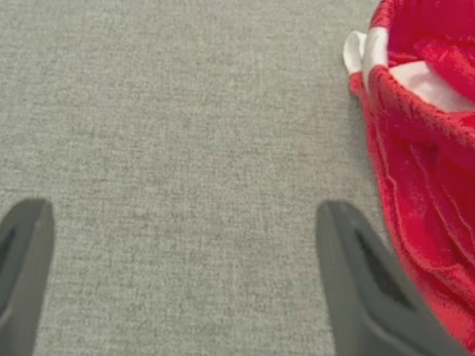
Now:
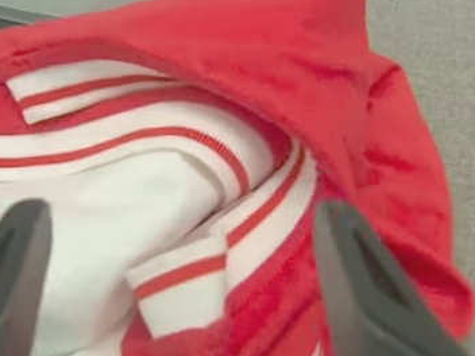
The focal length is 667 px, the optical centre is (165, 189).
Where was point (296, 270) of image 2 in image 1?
out of view
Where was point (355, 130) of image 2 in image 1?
out of view
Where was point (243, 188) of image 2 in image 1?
out of view
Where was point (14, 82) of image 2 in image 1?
out of view
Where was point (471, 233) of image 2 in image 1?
out of view
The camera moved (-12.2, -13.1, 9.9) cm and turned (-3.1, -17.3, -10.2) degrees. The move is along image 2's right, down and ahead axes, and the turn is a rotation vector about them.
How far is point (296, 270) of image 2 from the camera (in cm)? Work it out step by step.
Same point in image 1: out of view, so can't triangulate
Estimated depth ≈ 16.8 cm
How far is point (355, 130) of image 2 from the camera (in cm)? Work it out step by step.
Same point in image 1: out of view, so can't triangulate
Estimated depth ≈ 19.8 cm
